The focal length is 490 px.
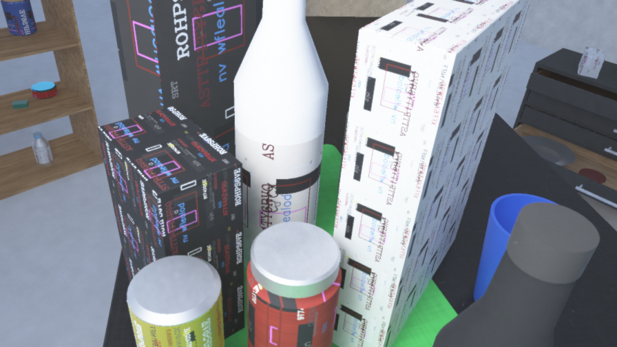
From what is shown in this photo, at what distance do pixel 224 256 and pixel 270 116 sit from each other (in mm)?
110

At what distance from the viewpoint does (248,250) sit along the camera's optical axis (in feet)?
1.507

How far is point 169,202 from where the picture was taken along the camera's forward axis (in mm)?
297

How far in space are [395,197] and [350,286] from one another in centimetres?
9.6

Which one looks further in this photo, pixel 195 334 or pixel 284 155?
pixel 284 155

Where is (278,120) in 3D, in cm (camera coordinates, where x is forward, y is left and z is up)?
(37.0, 2.3, 4.0)

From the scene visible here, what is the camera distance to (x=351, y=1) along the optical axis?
1145 mm

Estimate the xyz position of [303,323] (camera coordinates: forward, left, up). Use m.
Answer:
(0.305, 0.003, -0.094)

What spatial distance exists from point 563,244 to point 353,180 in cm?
15.0

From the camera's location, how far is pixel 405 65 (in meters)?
0.260

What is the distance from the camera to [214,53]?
44.2 centimetres

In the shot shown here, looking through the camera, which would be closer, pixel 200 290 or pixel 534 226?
pixel 534 226

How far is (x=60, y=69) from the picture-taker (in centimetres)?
187.9

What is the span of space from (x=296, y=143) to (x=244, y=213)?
3.63 inches

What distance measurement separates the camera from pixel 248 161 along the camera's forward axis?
40.1cm

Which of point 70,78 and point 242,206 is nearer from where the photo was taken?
point 242,206

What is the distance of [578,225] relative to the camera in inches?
7.64
